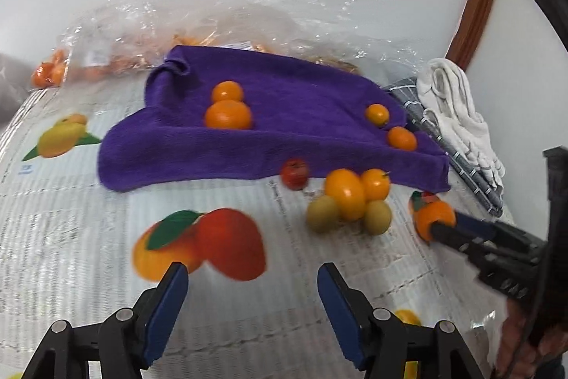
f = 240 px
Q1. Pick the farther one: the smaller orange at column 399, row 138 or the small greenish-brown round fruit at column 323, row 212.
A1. The smaller orange.

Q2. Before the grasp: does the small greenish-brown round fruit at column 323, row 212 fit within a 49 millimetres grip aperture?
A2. Yes.

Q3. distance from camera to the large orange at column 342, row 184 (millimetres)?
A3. 168 millimetres.

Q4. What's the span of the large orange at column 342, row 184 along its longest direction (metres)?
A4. 0.04 metres.

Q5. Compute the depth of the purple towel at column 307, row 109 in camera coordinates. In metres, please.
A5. 0.27 metres.

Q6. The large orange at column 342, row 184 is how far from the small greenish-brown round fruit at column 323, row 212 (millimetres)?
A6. 28 millimetres.

